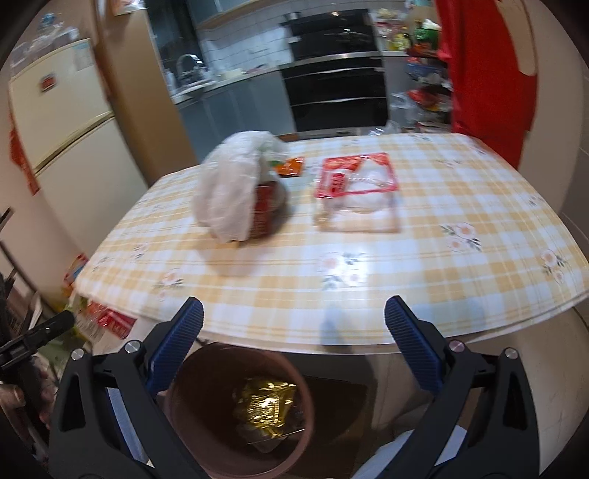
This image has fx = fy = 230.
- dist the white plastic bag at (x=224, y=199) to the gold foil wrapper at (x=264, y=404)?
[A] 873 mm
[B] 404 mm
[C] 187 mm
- B
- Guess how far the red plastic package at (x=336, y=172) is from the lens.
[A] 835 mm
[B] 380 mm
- B
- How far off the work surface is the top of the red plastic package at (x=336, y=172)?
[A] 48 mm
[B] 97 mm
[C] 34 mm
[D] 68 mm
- A
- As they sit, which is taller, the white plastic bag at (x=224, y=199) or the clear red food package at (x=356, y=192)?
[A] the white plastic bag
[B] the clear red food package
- A
